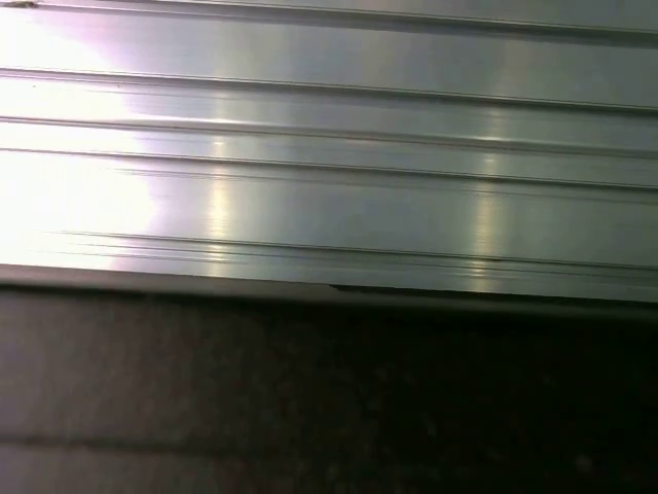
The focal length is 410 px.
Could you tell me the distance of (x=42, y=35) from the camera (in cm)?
19.4

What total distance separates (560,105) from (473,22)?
0.058 m

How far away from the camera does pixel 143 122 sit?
19.9 centimetres

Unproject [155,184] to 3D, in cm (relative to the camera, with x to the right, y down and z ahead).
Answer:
(-8.8, -3.5, 20.9)

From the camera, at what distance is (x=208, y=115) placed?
0.197 m

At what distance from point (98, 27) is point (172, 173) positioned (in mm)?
76

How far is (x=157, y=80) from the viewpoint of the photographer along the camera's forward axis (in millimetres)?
195

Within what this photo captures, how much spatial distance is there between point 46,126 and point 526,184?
244 mm

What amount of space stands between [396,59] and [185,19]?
0.337 ft

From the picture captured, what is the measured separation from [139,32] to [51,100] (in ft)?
0.181

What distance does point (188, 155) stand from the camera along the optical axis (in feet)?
0.669

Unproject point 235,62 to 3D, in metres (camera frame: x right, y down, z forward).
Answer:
(-0.044, -0.091, 0.193)

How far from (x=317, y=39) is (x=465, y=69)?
2.83 inches

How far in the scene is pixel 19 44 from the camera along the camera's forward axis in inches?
7.68

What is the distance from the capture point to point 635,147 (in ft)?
0.648

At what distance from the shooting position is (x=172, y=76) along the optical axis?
193 mm

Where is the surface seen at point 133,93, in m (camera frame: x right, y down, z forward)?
(-0.094, -0.078, 0.196)

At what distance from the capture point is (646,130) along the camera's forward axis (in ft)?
0.644
